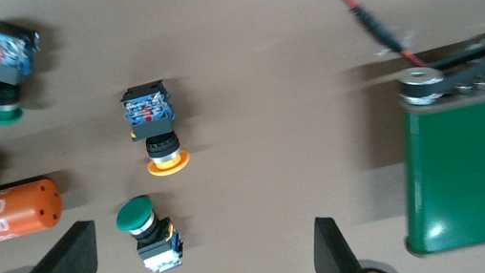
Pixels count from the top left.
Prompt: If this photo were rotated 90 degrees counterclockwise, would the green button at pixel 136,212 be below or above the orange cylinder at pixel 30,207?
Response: above

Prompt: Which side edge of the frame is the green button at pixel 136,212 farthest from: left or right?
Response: right

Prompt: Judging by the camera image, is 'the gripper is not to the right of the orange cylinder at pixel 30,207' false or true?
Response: false

